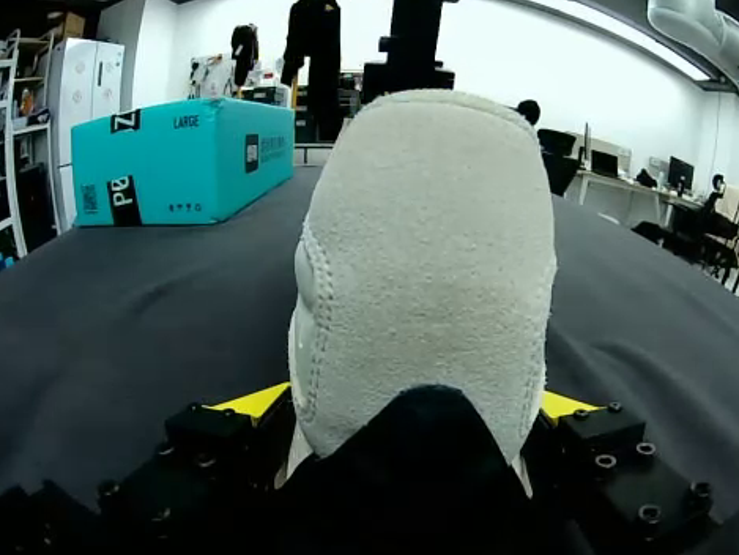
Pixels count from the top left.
Okay, how far behind the point at (x=202, y=224) does the point at (x=287, y=11) sit? Use a full sentence. Answer: From the camera, the point at (x=287, y=11) is more distant than the point at (x=202, y=224) by 6.9 feet.
What distance separates the point at (x=689, y=212) from the camera? Use a full sentence. Answer: In camera coordinates, the point at (x=689, y=212) has a depth of 6.5 feet.
At what distance from the camera does the point at (x=616, y=136) appear? Answer in a sentence. Answer: The distance between the camera and the point at (x=616, y=136) comes out to 9.1 feet.
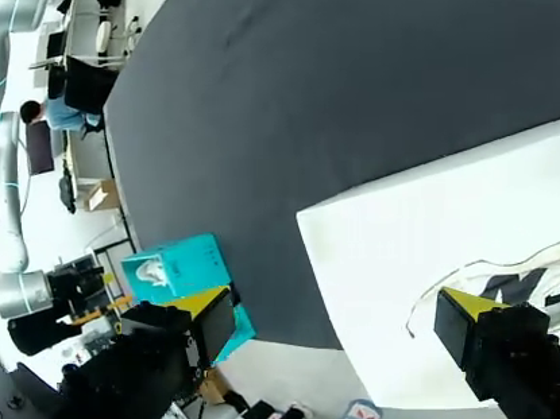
Okay, how far behind the point at (x=548, y=30) does the point at (x=416, y=403) sit? Use a full sentence. Answer: From the camera, the point at (x=416, y=403) is more distant than the point at (x=548, y=30) by 0.4 feet.
What distance separates the point at (x=335, y=410) from the camera? Use a full sentence. Answer: In camera coordinates, the point at (x=335, y=410) has a depth of 6.3 feet.
At what distance from the camera does the point at (x=177, y=20) appear? Answer in a sentence. Answer: The distance between the camera and the point at (x=177, y=20) comes out to 1.9 feet.
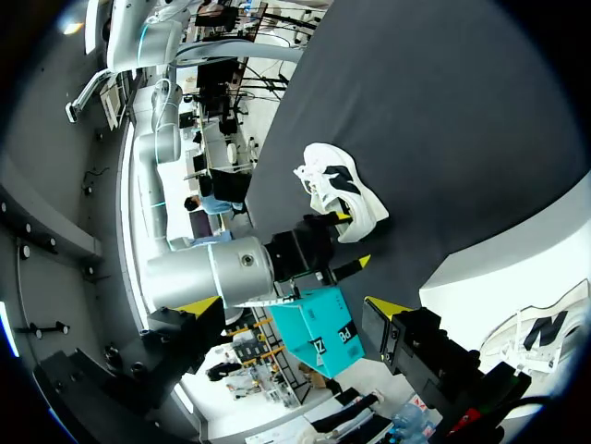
Okay, how far behind the point at (x=201, y=278) does the point at (x=173, y=129) sit? Use a full sentence. Answer: From the camera, the point at (x=173, y=129) is more distant than the point at (x=201, y=278) by 1.0 feet.
What distance separates the point at (x=222, y=322) from the camera? Use a full sentence. Answer: In camera coordinates, the point at (x=222, y=322) has a depth of 0.3 feet.
At what distance from the camera does the point at (x=245, y=386) appear? Answer in a sentence. Answer: The distance between the camera and the point at (x=245, y=386) comes out to 8.3 feet.
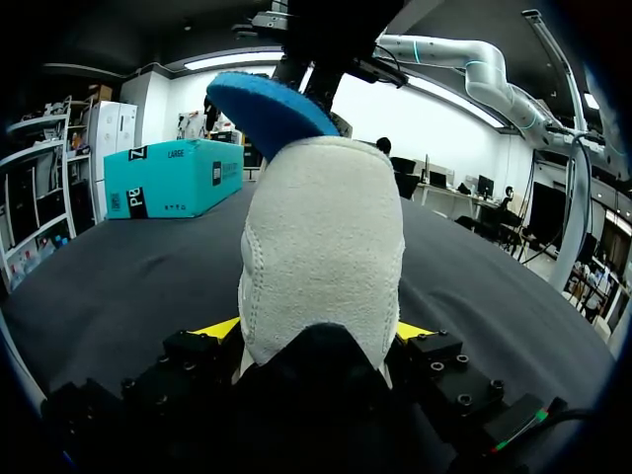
Okay, how far behind the point at (x=208, y=228) does the point at (x=371, y=139) sit? Use a full sentence. Answer: From the camera, the point at (x=371, y=139) is more distant than the point at (x=208, y=228) by 8.7 feet.
What distance separates the point at (x=176, y=136) from the camera? Use a full sentence. Answer: In camera coordinates, the point at (x=176, y=136) has a depth of 8.6 feet.
At what distance from the camera does the point at (x=416, y=326) appear? Answer in a sentence. Answer: The distance between the camera and the point at (x=416, y=326) comes out to 0.5 feet.
